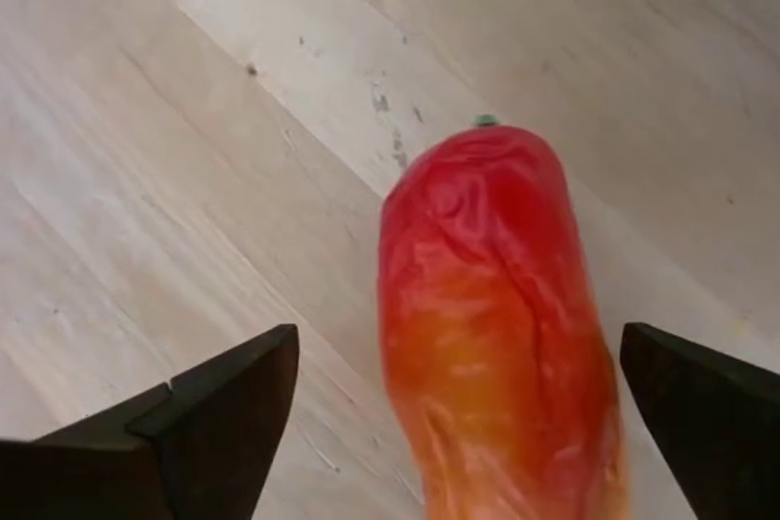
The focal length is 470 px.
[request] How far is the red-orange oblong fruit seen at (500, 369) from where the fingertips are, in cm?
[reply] ~1.4 cm.
